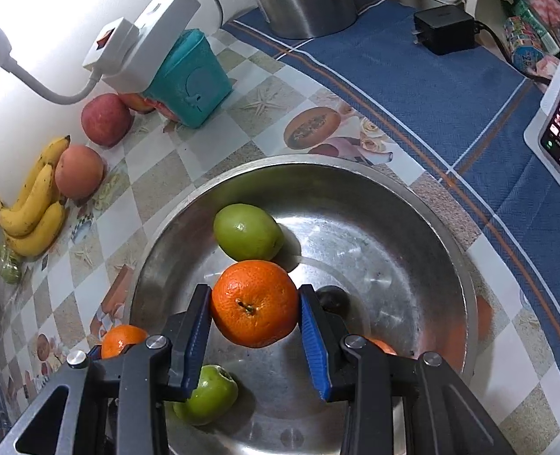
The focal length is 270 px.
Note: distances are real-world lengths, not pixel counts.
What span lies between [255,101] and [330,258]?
0.570ft

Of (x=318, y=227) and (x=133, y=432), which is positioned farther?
(x=318, y=227)

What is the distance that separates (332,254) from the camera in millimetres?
178

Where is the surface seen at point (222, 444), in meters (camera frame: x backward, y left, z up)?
(-0.144, 0.036, -0.158)

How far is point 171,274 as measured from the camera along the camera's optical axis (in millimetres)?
195

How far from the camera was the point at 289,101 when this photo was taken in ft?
0.769

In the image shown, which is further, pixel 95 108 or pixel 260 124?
pixel 95 108

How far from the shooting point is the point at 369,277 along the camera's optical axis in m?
0.165

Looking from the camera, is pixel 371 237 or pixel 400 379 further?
pixel 371 237

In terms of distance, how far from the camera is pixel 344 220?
0.589 feet

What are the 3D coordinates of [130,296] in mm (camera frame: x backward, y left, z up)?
(-178, 113, -54)

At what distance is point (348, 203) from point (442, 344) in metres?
0.108

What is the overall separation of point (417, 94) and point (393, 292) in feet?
0.563

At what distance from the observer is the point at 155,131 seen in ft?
0.944

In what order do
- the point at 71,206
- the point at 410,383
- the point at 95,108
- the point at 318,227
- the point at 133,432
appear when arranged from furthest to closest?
1. the point at 71,206
2. the point at 95,108
3. the point at 318,227
4. the point at 410,383
5. the point at 133,432

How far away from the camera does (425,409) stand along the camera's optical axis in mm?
53

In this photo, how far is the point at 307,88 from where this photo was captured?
23.3 centimetres

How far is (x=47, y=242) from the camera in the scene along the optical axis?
0.935 feet

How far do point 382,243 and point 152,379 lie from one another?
151 millimetres

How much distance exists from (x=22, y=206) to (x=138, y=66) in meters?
0.321

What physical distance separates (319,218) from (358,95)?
0.407 feet

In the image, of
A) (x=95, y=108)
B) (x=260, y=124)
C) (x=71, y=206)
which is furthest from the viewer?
(x=71, y=206)

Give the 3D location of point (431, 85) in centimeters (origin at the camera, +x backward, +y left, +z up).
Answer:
(-19.5, -14.5, 12.9)
